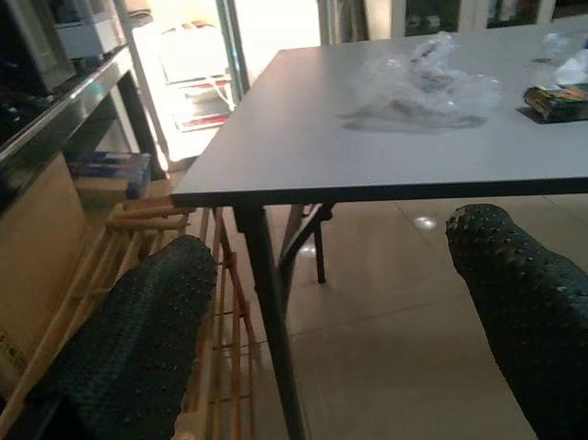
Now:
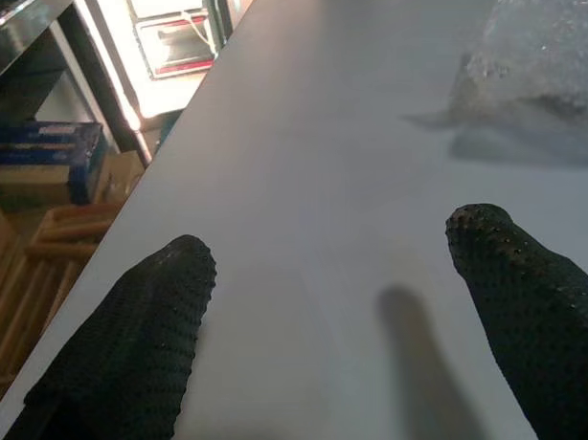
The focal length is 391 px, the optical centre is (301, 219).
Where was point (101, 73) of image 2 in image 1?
[145, 122]
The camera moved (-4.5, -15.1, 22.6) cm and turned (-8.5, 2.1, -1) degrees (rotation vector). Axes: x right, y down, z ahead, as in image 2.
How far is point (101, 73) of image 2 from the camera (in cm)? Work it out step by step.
In image 1: (145, 122)
Lens distortion: small
With the camera's turn undone = (145, 122) rotated by (8.5, -2.1, 1) degrees = (122, 52)
Disparity in x = 122 - 101 = 21 px
Pixels from centre = 122 - 301 = -179 px
Depth = (focal length * move right - pixels from centre * move ahead) / disparity = (391 * (-4.5) - (-179) * 22.6) / 21 = (-1759.5 - (-4045.4)) / 21 = 2285.9 / 21 = 108.9 cm
